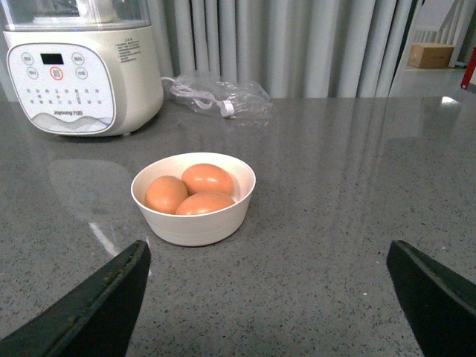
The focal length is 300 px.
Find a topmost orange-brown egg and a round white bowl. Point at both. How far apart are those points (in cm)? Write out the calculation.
Topmost orange-brown egg: pixel (202, 178), depth ≈ 30.1 cm
Round white bowl: pixel (201, 230), depth ≈ 24.7 cm
Difference in the image plane ≈ 4.5 cm
Depth difference = 30.1 - 24.7 = 5.4 cm
Distance = √(difference in the image plane² + depth difference²) = √(4.5² + 5.4²) = 7.0 cm
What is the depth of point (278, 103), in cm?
66.8
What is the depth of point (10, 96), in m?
0.703
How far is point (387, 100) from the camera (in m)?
0.669
